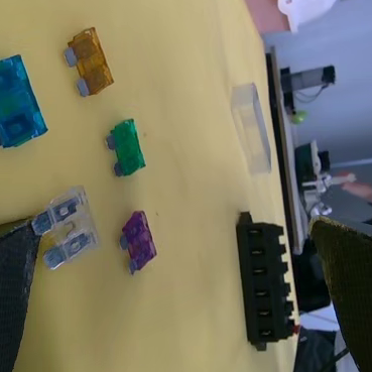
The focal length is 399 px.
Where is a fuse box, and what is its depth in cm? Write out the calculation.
Position in the image: (265, 280)
Endpoints: (260, 222), (274, 342)
Apparent size = sqrt((274 - 260)^2 + (342 - 222)^2) = 121 px
True size ≈ 9.0 cm
Depth = focal length * true size / apparent size = 399 * 9.0 / 121 = 29.7 cm
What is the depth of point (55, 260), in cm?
10.1
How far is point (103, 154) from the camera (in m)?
0.134
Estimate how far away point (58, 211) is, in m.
0.103
